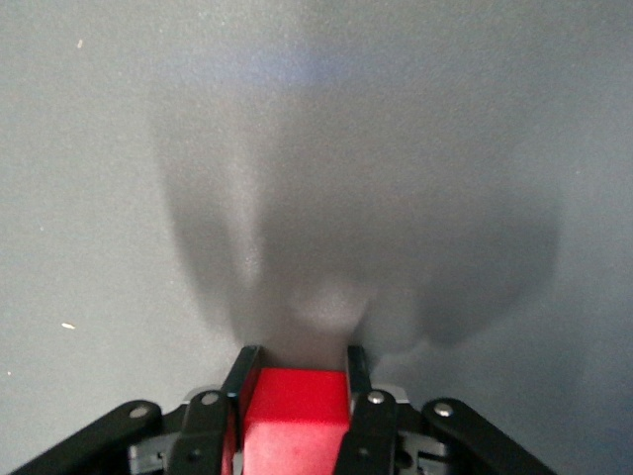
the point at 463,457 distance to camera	3.7 inches
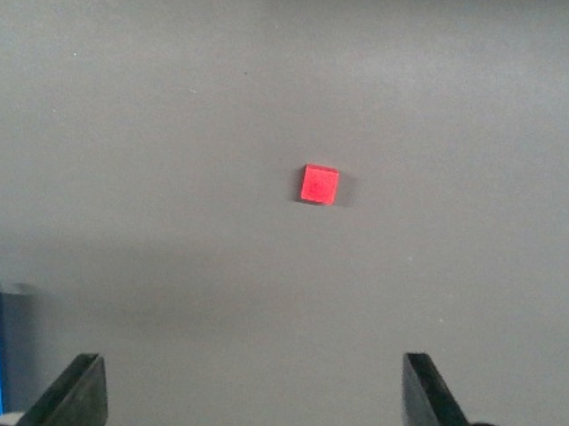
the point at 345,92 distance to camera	22.6 inches
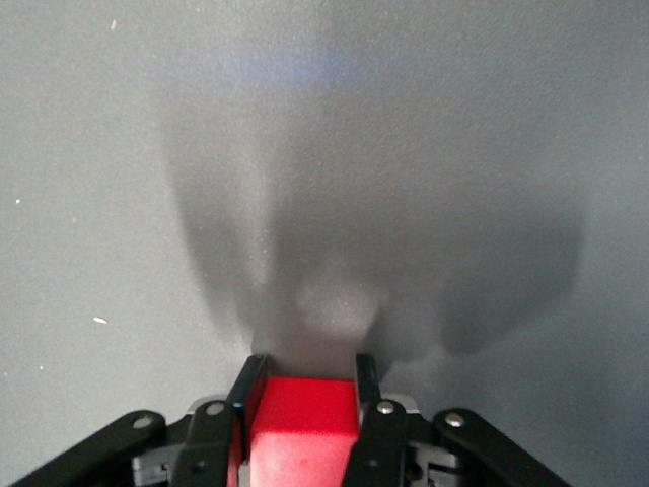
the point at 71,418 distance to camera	6.6 inches
